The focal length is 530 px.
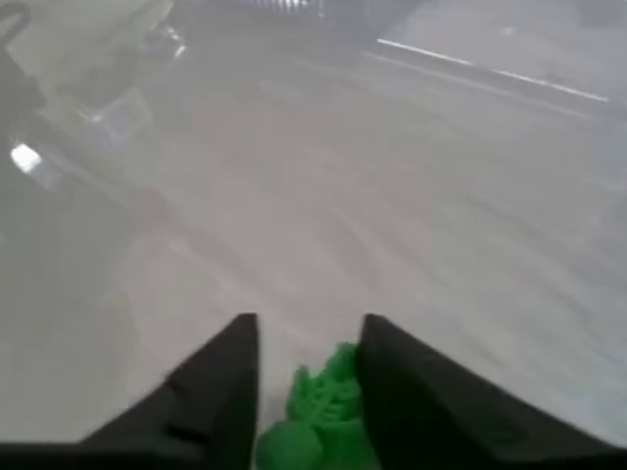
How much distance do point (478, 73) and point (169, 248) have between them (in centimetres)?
10.9

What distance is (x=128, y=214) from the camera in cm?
15.7

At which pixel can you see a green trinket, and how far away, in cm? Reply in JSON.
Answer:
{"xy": [318, 425], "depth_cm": 10.6}

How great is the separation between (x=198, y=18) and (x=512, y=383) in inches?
7.60

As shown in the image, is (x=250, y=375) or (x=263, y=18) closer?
(x=250, y=375)

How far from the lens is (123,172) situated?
170mm

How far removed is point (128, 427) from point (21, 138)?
0.571ft

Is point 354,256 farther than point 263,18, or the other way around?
point 263,18

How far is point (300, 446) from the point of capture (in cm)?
10.3

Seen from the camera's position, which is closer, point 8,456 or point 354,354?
point 8,456

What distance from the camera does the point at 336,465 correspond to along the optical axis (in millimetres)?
107

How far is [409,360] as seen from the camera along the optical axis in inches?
3.36

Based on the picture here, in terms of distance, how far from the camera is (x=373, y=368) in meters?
0.095

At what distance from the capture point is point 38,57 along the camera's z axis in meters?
0.235

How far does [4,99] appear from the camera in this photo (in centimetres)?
21.8

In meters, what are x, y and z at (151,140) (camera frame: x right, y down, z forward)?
(-0.056, -0.033, 0.178)

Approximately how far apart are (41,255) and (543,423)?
142 millimetres

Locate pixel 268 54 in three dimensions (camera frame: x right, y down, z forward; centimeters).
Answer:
(-1.7, -6.7, 19.8)
